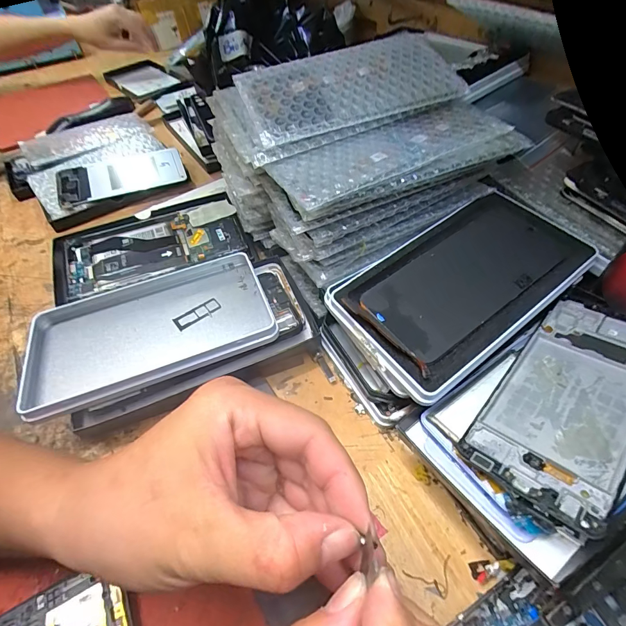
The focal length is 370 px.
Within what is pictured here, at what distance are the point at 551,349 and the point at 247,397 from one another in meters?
0.203

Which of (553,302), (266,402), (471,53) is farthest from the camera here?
(471,53)

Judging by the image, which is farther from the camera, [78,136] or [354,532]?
[78,136]

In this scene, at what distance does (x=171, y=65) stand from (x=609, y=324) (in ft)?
2.666

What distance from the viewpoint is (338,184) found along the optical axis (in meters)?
0.243

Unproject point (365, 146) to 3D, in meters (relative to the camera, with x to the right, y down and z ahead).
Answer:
(0.040, -0.124, 0.277)

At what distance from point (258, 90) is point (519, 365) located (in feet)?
0.899

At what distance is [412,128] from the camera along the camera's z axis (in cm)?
28.4

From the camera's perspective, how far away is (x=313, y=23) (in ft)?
1.356

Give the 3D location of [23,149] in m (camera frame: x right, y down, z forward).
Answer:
(-0.404, -0.228, 0.516)

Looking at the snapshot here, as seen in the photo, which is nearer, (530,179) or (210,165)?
(530,179)

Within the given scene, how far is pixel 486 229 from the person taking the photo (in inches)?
11.61

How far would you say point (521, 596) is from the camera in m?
0.206

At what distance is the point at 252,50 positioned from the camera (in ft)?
1.409

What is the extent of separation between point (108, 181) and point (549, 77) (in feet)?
1.743

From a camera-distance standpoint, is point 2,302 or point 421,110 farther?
point 2,302

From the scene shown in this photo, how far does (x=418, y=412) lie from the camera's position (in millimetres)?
242

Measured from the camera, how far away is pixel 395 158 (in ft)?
0.852

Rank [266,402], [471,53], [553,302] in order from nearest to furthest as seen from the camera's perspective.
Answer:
[266,402] < [553,302] < [471,53]

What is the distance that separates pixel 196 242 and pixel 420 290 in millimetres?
218

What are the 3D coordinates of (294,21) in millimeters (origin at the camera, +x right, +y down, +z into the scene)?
(-21, -319, 406)

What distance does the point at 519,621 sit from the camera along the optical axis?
197 mm

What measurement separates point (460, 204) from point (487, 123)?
0.060m
